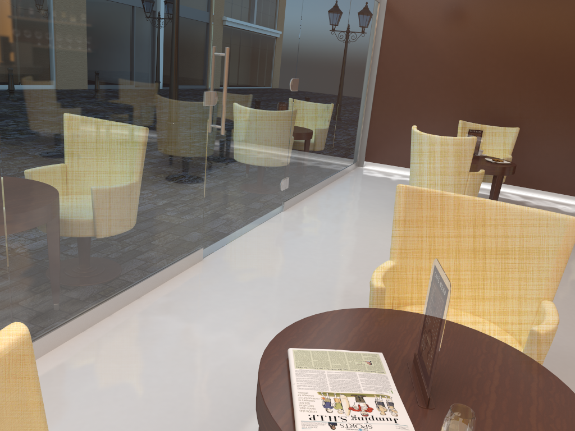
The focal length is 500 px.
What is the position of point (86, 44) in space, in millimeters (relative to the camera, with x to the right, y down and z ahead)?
(-939, -800, 2324)

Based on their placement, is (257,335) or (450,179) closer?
(257,335)

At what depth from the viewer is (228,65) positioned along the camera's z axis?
3.46 meters

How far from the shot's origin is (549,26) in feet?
22.1

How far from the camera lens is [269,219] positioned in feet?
16.2

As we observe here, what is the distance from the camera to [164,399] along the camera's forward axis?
2.21 metres

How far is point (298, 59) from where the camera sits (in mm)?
4841

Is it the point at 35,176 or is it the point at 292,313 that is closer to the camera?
the point at 35,176

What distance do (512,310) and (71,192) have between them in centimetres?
210

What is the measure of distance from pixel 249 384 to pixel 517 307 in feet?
4.13

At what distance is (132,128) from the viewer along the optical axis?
108 inches

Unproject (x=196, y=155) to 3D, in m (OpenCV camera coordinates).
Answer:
(-0.62, -0.41, 3.43)

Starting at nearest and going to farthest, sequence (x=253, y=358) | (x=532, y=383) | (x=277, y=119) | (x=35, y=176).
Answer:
(x=532, y=383), (x=35, y=176), (x=253, y=358), (x=277, y=119)

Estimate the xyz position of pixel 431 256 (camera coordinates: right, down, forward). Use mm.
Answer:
(662, 187, 2290)

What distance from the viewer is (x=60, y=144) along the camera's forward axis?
230cm

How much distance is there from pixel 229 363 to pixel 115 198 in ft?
3.56

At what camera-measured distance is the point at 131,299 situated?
119 inches

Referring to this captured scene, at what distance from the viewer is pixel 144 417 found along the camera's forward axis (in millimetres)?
2090

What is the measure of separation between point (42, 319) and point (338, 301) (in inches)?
70.2

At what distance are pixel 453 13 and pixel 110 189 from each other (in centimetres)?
626

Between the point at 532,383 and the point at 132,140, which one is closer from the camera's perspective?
the point at 532,383

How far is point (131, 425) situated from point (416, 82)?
6787 millimetres

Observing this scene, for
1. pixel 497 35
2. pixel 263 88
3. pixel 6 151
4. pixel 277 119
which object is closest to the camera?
pixel 6 151
